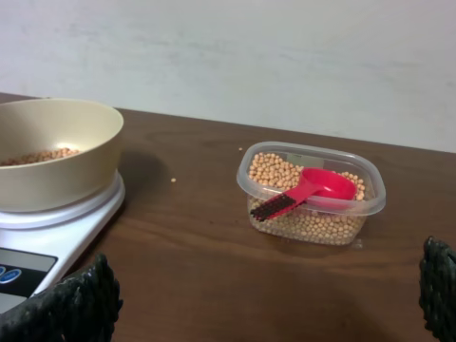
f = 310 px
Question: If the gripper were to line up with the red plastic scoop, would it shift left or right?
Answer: Confirmed: right.

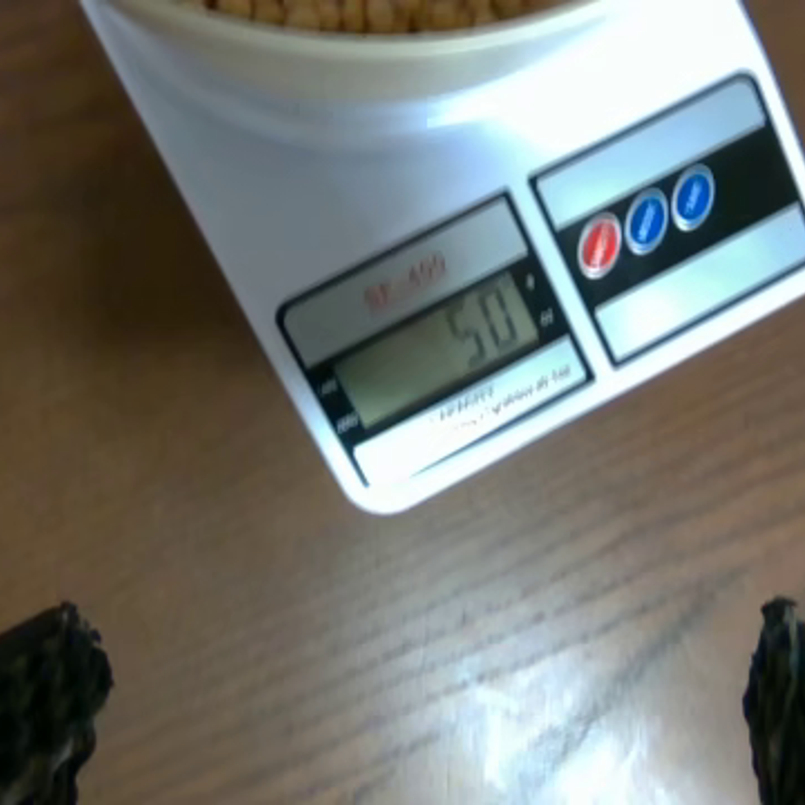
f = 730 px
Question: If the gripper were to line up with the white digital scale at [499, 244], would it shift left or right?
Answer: Confirmed: right.

